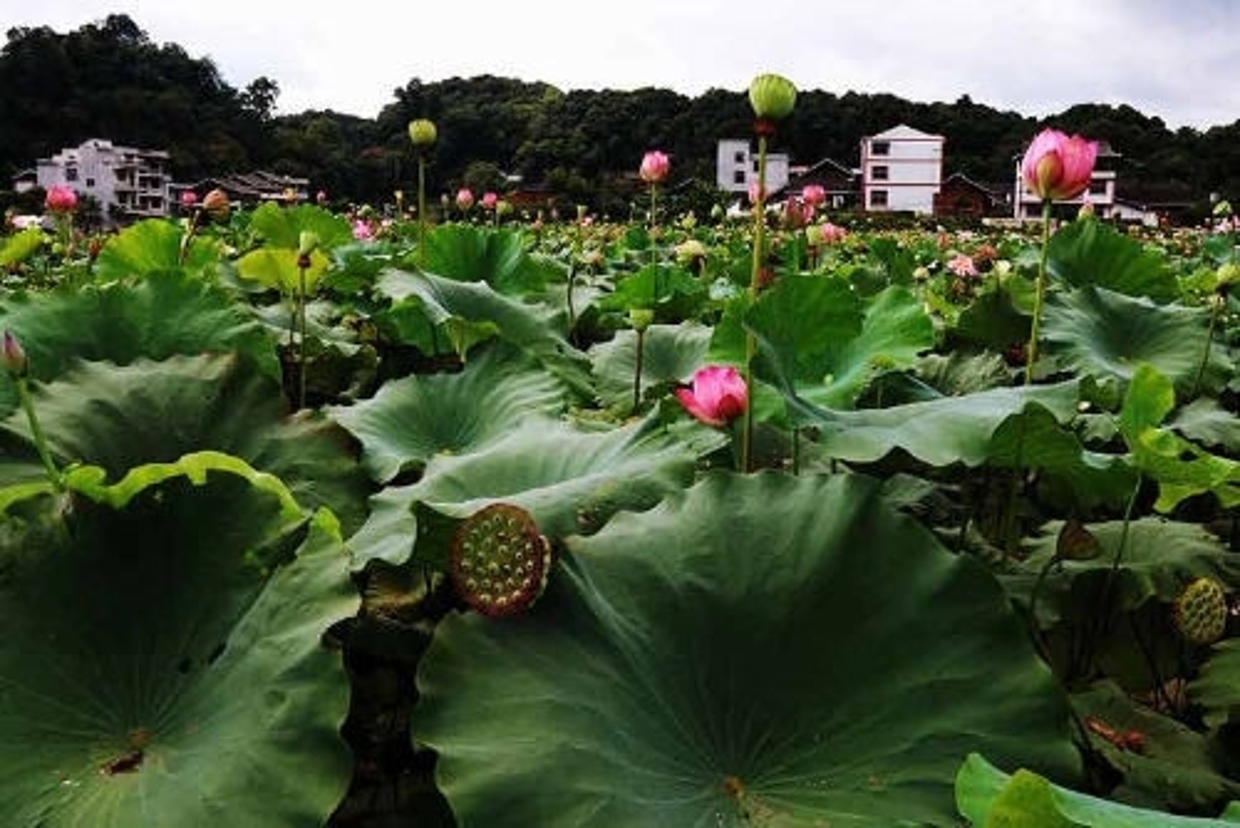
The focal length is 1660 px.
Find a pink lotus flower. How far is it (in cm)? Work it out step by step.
Pixel: (1057, 164)
Endpoints: (1025, 182), (1097, 147)
Apparent size = √((1097 - 1025)² + (182 - 147)²) = 80 px
Real size ≈ 11.1 cm
Distance = focal length · real size / apparent size = 1660 · 11.1 / 80 = 230.3 cm
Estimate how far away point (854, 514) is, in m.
1.786
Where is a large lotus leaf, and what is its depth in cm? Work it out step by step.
Pixel: (539, 484)
Endpoints: (350, 539), (722, 440)
Apparent size = √((722 - 350)² + (539 - 440)²) = 385 px
Real size ≈ 46.2 cm
Distance = focal length · real size / apparent size = 1660 · 46.2 / 385 = 199.2 cm
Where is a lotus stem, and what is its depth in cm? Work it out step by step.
Pixel: (752, 298)
Endpoints: (745, 472), (765, 135)
Apparent size = √((765 - 745)² + (472 - 135)²) = 338 px
Real size ≈ 40.8 cm
Distance = focal length · real size / apparent size = 1660 · 40.8 / 338 = 200.4 cm
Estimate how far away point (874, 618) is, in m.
1.746
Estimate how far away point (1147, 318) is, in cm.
306.4
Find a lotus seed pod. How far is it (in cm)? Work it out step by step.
Pixel: (499, 561)
Endpoints: (499, 504), (499, 616)
Apparent size = 616 - 504 = 112 px
Real size ≈ 11.6 cm
Distance = focal length · real size / apparent size = 1660 · 11.6 / 112 = 171.9 cm
